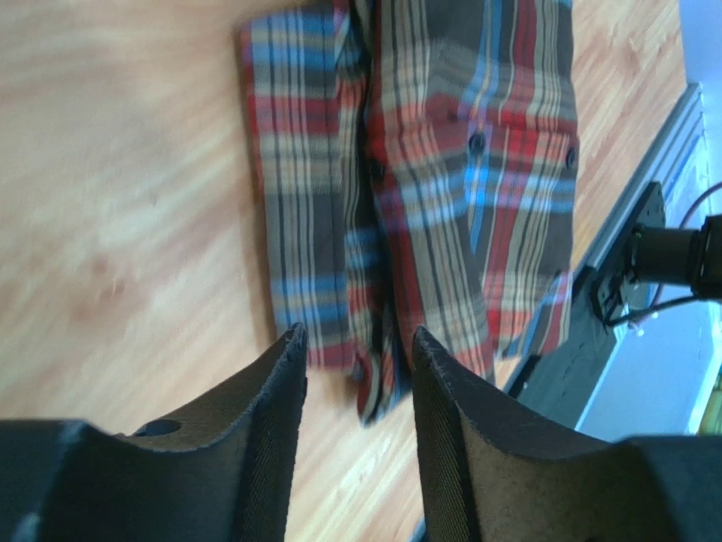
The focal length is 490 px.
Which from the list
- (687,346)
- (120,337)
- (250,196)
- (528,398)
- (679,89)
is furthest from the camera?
(687,346)

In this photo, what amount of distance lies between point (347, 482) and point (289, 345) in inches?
8.01

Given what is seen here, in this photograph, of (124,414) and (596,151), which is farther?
(596,151)

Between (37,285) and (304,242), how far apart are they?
10.8 centimetres

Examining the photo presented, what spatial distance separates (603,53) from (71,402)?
512 mm

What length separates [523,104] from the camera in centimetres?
28.0

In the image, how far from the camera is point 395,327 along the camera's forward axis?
27.1 centimetres

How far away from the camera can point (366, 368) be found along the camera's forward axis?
10.49 inches

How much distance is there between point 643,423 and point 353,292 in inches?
23.57

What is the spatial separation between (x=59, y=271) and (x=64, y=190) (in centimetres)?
3.0

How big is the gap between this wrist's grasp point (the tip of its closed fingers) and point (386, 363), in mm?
126

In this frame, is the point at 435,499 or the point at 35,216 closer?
the point at 435,499

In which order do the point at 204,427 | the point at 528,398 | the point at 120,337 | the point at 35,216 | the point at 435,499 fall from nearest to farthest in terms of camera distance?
the point at 204,427, the point at 435,499, the point at 35,216, the point at 120,337, the point at 528,398

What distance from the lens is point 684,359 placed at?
78.1 centimetres

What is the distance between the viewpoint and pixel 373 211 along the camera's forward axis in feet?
0.86

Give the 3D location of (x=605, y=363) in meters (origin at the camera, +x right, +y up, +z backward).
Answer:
(0.273, -0.103, -0.542)

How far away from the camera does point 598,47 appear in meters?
0.46

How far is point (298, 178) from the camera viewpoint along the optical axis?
0.23 metres

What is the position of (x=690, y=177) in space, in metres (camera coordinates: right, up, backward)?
(0.463, 0.131, -0.681)

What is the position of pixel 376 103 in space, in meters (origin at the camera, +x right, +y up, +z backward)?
(0.007, 0.080, -0.233)

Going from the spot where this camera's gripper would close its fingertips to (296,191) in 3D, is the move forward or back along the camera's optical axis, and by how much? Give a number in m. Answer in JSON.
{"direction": "forward", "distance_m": 0.076}

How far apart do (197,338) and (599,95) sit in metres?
0.44

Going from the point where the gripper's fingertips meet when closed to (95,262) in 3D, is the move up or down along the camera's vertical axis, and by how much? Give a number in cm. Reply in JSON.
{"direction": "up", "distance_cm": 2.4}

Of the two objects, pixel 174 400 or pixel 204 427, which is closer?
pixel 204 427

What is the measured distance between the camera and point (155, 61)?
7.66 inches

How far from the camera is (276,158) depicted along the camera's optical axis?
0.720ft

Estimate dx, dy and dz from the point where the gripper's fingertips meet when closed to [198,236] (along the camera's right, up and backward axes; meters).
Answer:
(-0.070, 0.035, -0.066)
